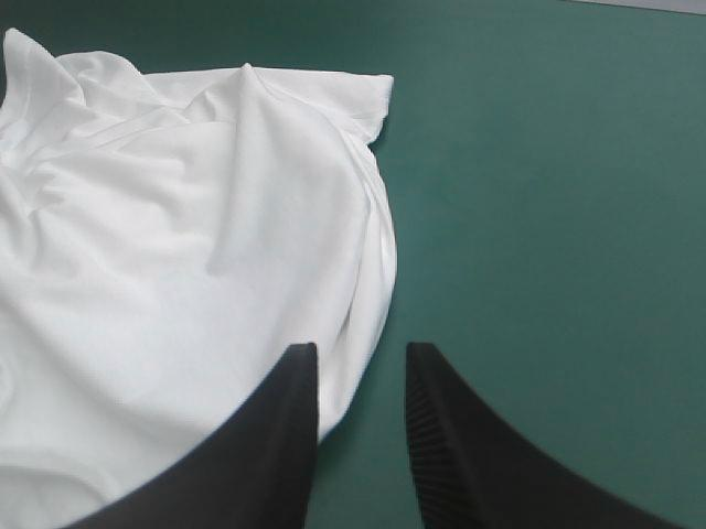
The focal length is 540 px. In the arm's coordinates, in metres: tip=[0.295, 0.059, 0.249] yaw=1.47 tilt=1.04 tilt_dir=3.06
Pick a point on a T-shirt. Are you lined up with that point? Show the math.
T-shirt: at (167, 244)
Going straight down, the gripper lands: below the picture
Error right in the picture ~ -0.125 m
Error up in the picture ~ 0.164 m
Picture right, in the arm's axes = (cos(yaw), sin(yaw)) = (cos(1.47), sin(1.47)) = (0.101, 0.995)
Picture up, in the arm's axes = (-sin(yaw), cos(yaw)) = (-0.995, 0.101)
Move = error right * picture right + error up * picture up = -0.125 * (0.101, 0.995) + 0.164 * (-0.995, 0.101) = (-0.176, -0.108) m
Target = tip + move = (0.295, 0.059) + (-0.176, -0.108) = (0.119, -0.049) m
Distance to move = sqrt((-0.176)**2 + (-0.108)**2) = 0.206 m
Lined up (within 0.02 m)? 0.206 >= 0.02, so no
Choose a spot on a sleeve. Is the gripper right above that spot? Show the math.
Sleeve: at (353, 93)
Going straight down, the gripper lands: below the picture
Error right in the picture ~ -0.006 m
Error up in the picture ~ 0.312 m
Picture right, in the arm's axes = (cos(yaw), sin(yaw)) = (cos(1.47), sin(1.47)) = (0.101, 0.995)
Picture up, in the arm's axes = (-sin(yaw), cos(yaw)) = (-0.995, 0.101)
Move = error right * picture right + error up * picture up = -0.006 * (0.101, 0.995) + 0.312 * (-0.995, 0.101) = (-0.311, 0.026) m
Target = tip + move = (0.295, 0.059) + (-0.311, 0.026) = (-0.016, 0.085) m
Distance to move = sqrt((-0.311)**2 + 0.026**2) = 0.312 m
Lined up (within 0.02 m)? 0.312 >= 0.02, so no
